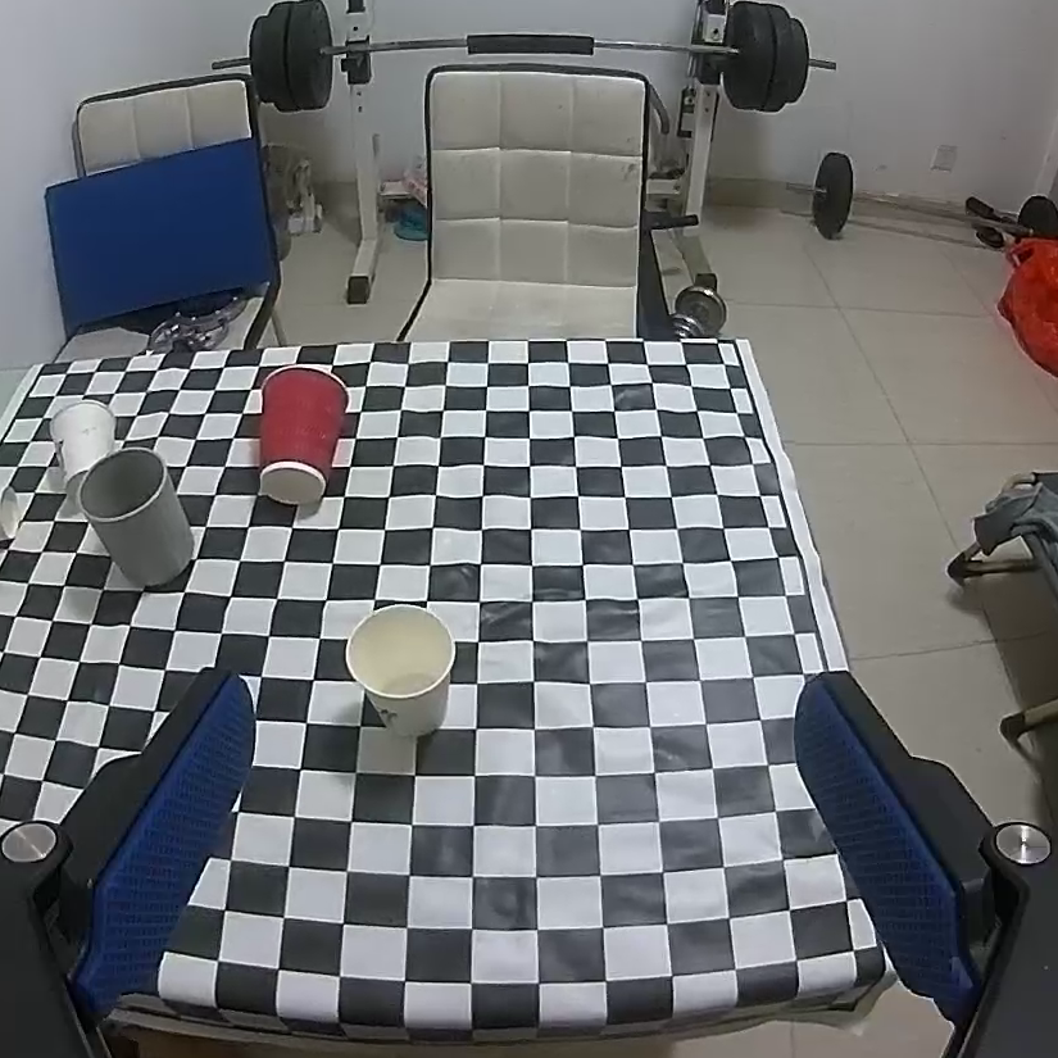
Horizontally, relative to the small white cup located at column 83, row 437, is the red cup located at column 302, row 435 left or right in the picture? right
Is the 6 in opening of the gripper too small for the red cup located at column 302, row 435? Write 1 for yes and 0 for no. 0
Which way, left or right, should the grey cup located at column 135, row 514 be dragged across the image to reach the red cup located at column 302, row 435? right
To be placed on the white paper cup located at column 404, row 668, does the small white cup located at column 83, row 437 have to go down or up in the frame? down
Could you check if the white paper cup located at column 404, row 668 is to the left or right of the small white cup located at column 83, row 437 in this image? right
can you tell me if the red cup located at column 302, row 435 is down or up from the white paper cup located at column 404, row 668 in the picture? up
